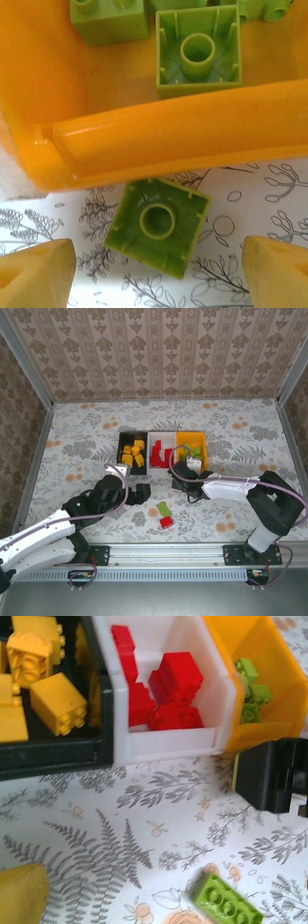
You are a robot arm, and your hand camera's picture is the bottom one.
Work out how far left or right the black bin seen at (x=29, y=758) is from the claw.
left: 0.108 m
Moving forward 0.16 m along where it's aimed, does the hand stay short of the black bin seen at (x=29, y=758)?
no
